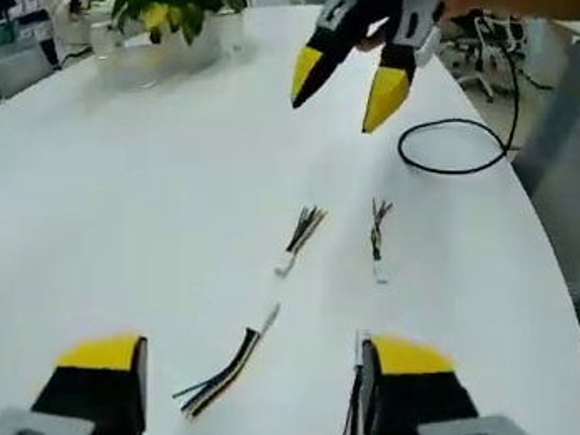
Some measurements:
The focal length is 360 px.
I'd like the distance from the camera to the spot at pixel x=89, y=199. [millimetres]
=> around 337 millimetres
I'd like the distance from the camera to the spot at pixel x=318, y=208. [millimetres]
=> around 310 millimetres
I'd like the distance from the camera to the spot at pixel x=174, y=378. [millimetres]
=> around 188 millimetres
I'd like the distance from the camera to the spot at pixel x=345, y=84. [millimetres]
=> around 563 millimetres
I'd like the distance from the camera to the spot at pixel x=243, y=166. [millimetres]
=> around 373 millimetres
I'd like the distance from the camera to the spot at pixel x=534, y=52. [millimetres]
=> around 2690 millimetres
